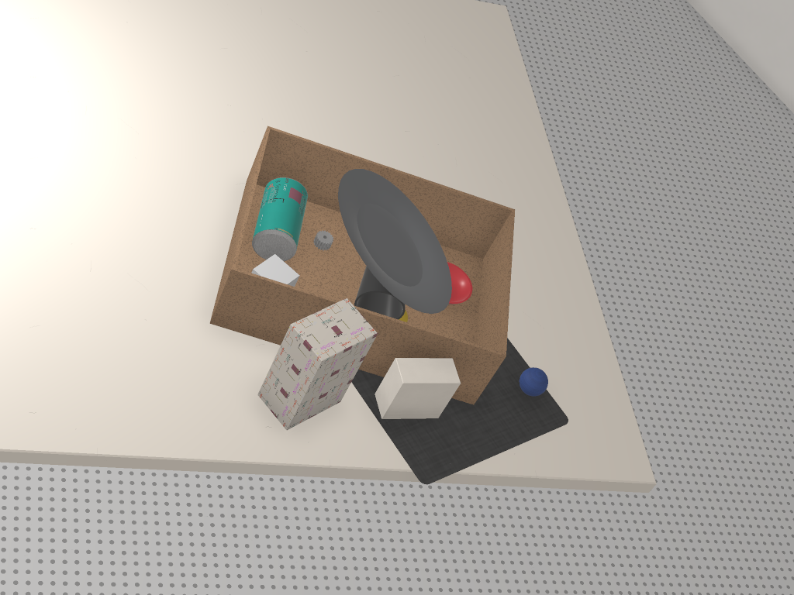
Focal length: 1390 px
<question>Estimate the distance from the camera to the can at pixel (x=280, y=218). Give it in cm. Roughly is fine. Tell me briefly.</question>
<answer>203cm from the camera.</answer>
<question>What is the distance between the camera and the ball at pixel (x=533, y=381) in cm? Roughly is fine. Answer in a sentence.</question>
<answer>It's about 204cm away.</answer>
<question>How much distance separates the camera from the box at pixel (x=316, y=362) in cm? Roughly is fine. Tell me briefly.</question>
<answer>Close to 177cm.</answer>
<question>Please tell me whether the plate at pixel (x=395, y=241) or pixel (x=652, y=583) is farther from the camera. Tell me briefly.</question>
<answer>Probably pixel (x=652, y=583).</answer>
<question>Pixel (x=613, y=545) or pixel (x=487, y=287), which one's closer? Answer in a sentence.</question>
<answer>That would be pixel (x=487, y=287).</answer>
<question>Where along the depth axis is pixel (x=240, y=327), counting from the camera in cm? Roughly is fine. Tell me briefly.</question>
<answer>Roughly 195cm.</answer>
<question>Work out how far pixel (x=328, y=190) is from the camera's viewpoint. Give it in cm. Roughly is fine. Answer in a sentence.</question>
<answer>That's 215cm.</answer>
